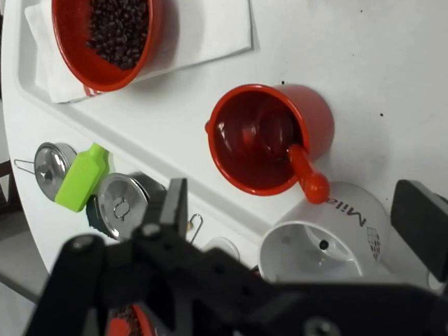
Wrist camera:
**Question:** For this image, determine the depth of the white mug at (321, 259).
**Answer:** Approx. 352 millimetres

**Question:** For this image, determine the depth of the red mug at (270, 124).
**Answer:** Approx. 357 millimetres

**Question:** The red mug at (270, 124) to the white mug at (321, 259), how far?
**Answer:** Approx. 135 millimetres

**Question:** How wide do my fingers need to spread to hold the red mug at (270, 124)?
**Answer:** Approx. 106 millimetres

